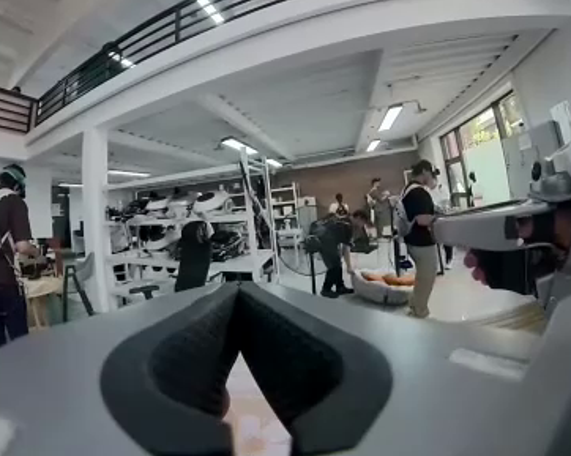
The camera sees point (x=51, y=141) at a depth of 7.6 ft.
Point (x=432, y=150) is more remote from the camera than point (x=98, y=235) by 8.7 ft.
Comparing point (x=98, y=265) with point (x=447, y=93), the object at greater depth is point (x=447, y=93).
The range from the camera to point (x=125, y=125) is 9.2 ft.
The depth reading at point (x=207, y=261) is 5.1 ft.
